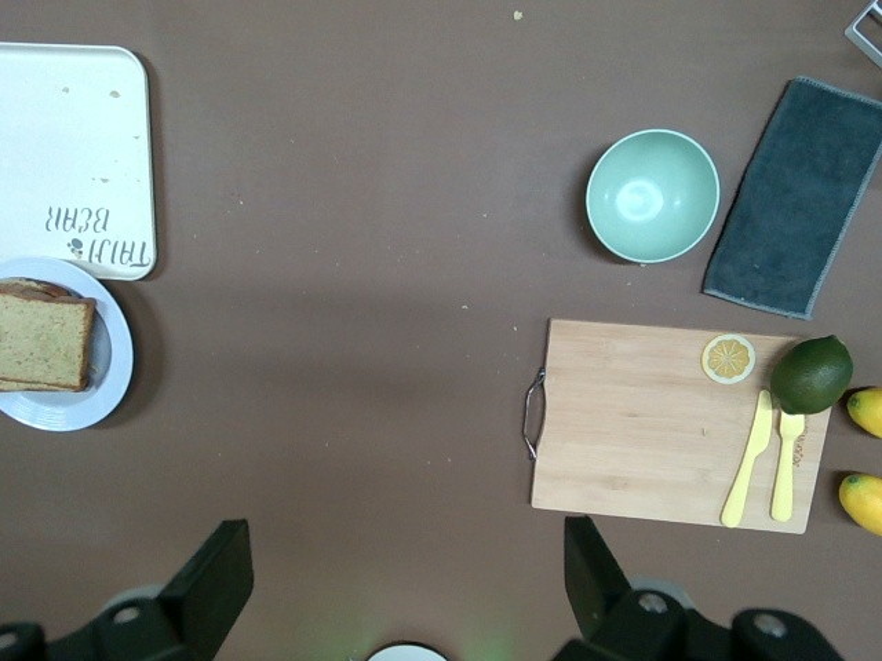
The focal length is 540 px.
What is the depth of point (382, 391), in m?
0.655
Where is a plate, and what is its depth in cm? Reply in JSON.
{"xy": [53, 412], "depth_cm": 67.2}
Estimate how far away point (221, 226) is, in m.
0.636
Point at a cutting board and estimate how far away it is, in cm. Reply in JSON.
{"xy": [644, 439], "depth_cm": 62.7}
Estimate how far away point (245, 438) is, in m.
0.683
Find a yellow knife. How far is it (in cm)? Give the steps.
Location: (758, 441)
Endpoints: (730, 526), (770, 397)
Span in the image = √((770 − 730)² + (526 − 397)²) = 135 px
Real span ≈ 16.3 cm
Depth = focal length × real span ÷ span in the image = 540 × 16.3 ÷ 135 = 65.2 cm
